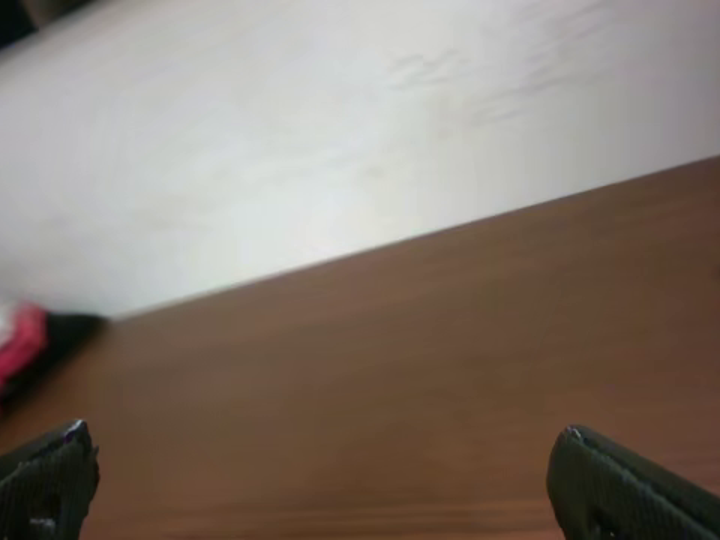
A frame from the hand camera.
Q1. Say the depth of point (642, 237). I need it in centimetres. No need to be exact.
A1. about 46 centimetres

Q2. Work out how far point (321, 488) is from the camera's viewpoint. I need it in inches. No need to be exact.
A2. about 13 inches

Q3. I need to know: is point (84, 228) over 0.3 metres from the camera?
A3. yes

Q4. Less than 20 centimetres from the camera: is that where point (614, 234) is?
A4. no

